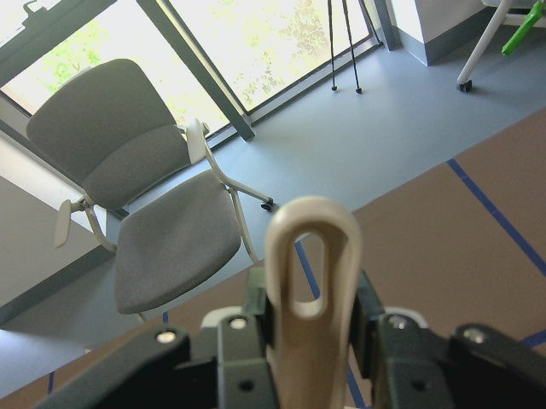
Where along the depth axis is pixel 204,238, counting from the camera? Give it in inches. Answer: 45.7
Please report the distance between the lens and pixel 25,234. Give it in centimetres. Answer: 184.8
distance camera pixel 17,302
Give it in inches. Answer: 84.7
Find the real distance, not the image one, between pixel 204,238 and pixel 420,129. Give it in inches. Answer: 39.5
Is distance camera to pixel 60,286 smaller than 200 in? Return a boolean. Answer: true
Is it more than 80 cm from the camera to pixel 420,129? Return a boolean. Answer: true
